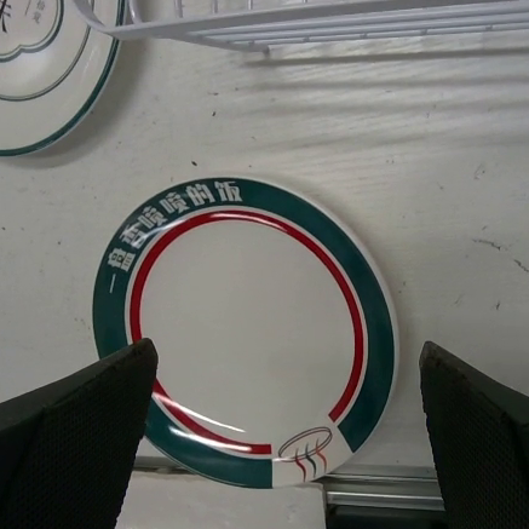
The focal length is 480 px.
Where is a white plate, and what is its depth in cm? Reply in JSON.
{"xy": [262, 302], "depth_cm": 30.7}
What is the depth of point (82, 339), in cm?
35.3
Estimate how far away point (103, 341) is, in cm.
32.1
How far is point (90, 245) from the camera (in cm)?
33.2
